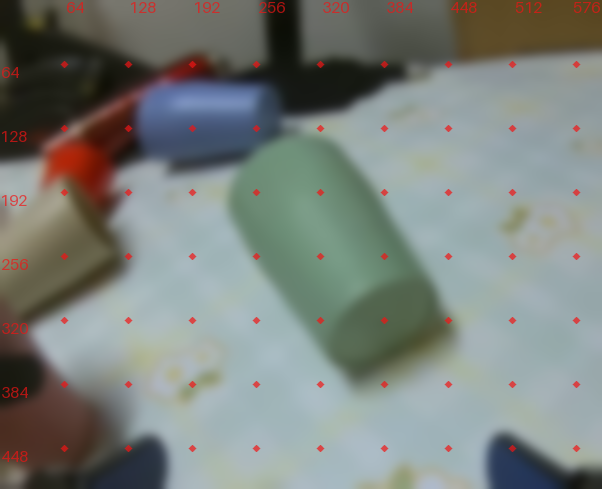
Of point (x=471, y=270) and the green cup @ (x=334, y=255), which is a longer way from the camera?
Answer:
point (x=471, y=270)
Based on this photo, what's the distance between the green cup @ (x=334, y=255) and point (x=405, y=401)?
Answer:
6.8 cm
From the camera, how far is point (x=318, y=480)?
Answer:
18.3 cm
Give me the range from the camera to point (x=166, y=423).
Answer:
22.6 cm
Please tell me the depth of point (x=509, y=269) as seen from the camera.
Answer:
23.6 cm
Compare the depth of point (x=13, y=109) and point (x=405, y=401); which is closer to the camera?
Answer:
point (x=405, y=401)
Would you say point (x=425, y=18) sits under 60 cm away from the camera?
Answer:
no
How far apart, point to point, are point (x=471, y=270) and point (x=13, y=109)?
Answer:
108.1 cm
